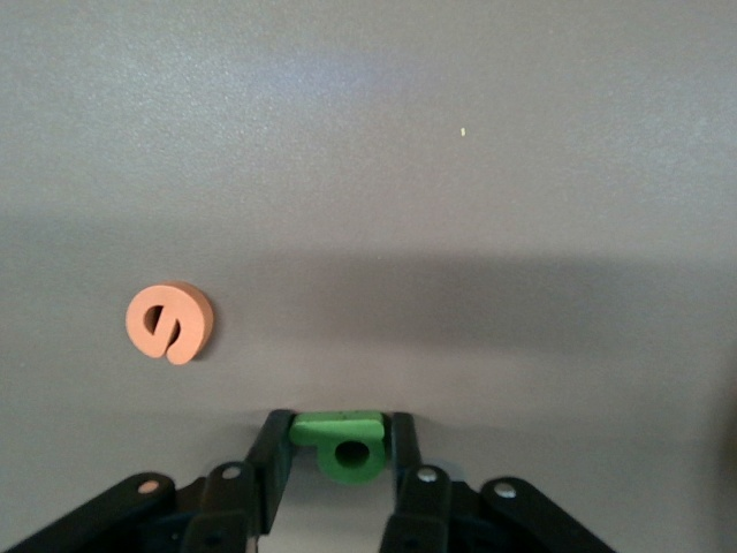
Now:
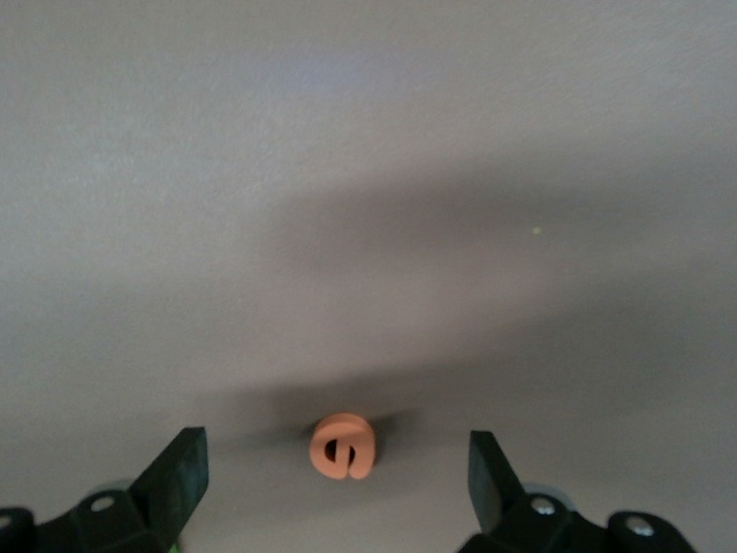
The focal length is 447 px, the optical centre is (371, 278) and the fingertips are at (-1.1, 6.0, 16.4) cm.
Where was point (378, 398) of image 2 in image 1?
[232, 277]
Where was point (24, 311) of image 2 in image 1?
out of view
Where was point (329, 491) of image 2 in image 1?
[136, 370]
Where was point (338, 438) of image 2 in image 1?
[165, 306]
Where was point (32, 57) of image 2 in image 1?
out of view
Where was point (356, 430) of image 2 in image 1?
[189, 302]
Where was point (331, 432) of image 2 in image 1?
[159, 296]
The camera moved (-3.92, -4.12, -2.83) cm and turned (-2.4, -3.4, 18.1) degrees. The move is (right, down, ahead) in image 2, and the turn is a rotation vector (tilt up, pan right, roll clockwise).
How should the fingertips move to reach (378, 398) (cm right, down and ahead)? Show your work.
In image 1: (232, 277)
Lens distortion: small
Corrected for the turn = (232, 277) rotated by (2.4, 3.4, -18.1) degrees = (264, 297)
Shift in x = 264 - 378 = -114 px
Pixels from centre = 264 - 371 = -107 px
Depth = (focal length * move right - pixels from centre * move ahead) / shift = (447 * (-3.92) - (-107) * (-2.83)) / (-114) = (-1752.24 - 302.81) / (-114) = -2055.05 / (-114) = 18.0 cm
Right of the camera = (x - centre x) * depth / focal length = (378 - 371) * 18.0 / 447 = 0.3 cm
Down from the camera = (y - centre y) * depth / focal length = (398 - 278) * 18.0 / 447 = 4.8 cm
Offset = (right, down, depth) - fingertips = (0.3, 4.8, 18.0) - (-1.1, 6.0, 16.4) = (1.4, -1.2, 1.6) cm
Between the fingers? no
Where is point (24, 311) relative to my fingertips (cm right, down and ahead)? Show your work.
In image 1: out of view, so can't triangulate
Depth by eye ~ 16.9 cm
Right of the camera ~ -13.3 cm
Down from the camera ~ 1.3 cm
Offset = (right, down, depth) - fingertips = (-13.3, 1.3, 16.9) - (-1.1, 6.0, 16.4) = (-12.2, -4.7, 0.5) cm
Between the fingers? no
